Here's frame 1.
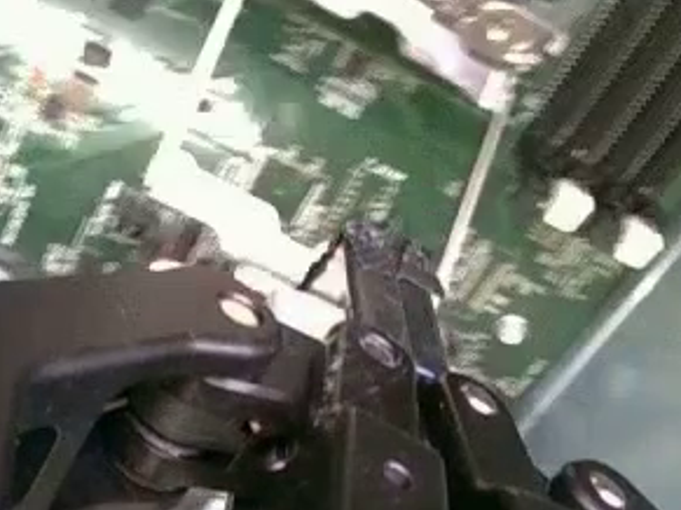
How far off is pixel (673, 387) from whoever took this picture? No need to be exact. Pixel (673, 387) sits about 211 mm away.
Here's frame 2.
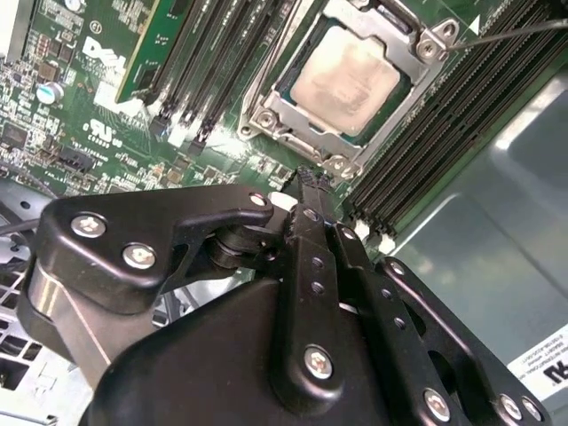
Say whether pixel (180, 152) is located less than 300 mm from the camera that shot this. Yes
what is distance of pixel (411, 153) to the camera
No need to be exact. Close to 197 mm.
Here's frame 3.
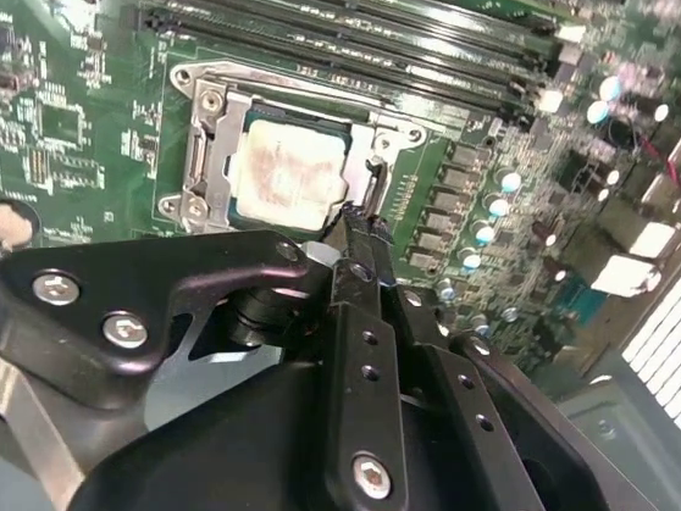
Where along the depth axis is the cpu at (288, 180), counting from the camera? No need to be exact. The cpu at (288, 180) sits about 198 mm away.
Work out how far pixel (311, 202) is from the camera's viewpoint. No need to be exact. 205 mm, roughly.
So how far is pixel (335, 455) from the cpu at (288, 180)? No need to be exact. 149 mm
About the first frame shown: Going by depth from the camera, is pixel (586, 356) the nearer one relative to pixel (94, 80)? No
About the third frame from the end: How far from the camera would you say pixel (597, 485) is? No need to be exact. I'd estimate 118 mm.
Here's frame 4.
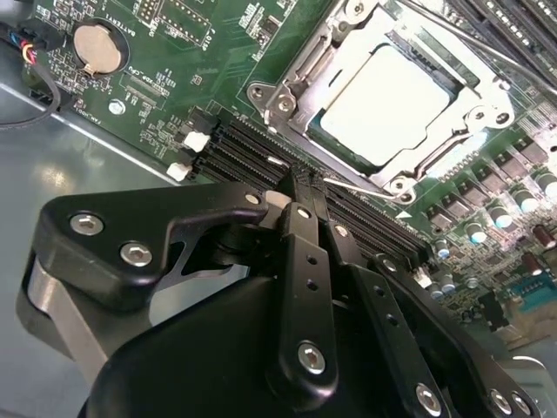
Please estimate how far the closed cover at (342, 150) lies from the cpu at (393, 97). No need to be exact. That's roughly 33 mm.
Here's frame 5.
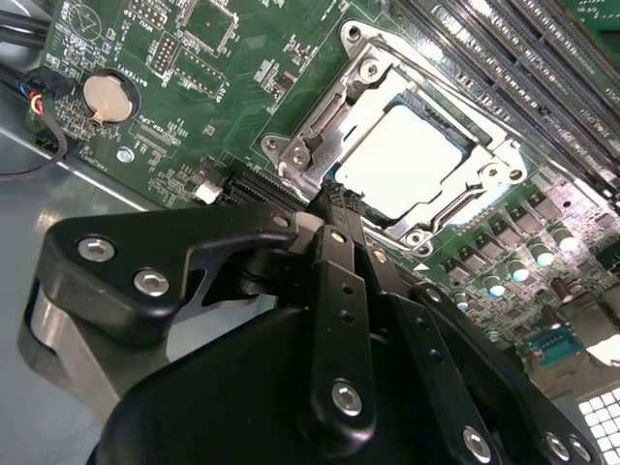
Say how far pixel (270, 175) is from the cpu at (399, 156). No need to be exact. Estimated: 59 mm.
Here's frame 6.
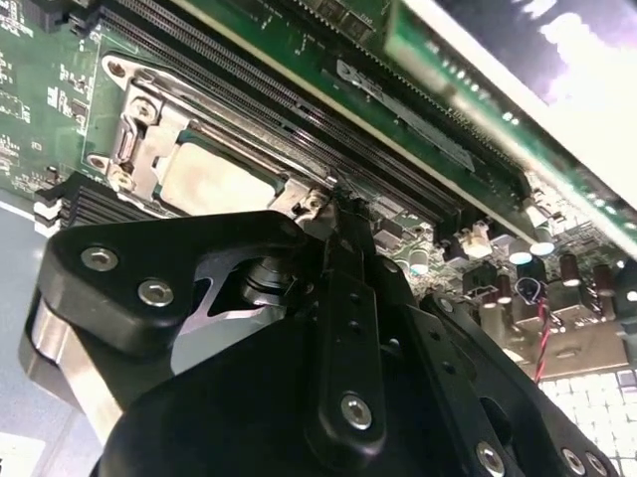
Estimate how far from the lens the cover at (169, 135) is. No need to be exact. Somewhere near 139 mm.
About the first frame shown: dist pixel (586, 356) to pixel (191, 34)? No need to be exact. ~129 mm
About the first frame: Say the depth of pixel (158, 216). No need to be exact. Somewhere near 223 mm.
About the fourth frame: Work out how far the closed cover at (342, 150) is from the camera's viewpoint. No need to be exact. 164 mm.
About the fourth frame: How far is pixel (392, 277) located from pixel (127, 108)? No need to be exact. 142 mm or so.
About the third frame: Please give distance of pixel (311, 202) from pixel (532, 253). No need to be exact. I'd say 110 mm.
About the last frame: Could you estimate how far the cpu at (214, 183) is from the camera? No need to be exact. The depth is 153 mm.
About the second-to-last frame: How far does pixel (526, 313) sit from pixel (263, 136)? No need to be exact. It comes to 179 mm.
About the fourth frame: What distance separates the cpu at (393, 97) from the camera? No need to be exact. 143 mm.
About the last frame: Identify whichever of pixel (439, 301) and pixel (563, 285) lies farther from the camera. That's pixel (563, 285).
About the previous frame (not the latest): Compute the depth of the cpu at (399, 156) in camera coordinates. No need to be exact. The camera is 161 mm from the cpu at (399, 156).
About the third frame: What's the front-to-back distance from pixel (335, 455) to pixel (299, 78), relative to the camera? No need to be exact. It's 122 mm deeper.
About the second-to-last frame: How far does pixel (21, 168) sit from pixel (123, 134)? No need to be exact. My estimate is 44 mm.
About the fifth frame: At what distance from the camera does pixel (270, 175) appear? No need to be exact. The camera is 180 mm from pixel (270, 175).
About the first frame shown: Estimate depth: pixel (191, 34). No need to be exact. 203 mm from the camera.
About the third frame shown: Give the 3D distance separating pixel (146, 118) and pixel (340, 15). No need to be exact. Straight line: 85 mm.
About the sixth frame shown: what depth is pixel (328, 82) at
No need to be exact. Somewhere near 87 mm.
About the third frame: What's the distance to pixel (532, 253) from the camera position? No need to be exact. Roughly 235 mm.
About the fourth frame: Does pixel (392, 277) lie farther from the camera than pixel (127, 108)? No
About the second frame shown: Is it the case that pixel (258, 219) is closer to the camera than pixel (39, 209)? Yes
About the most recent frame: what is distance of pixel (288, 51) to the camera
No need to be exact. It's about 85 mm away.
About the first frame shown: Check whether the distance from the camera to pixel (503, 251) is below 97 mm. No
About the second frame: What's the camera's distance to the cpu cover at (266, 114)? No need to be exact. About 177 mm from the camera.
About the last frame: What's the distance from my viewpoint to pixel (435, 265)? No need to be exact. It's roughly 186 mm from the lens.
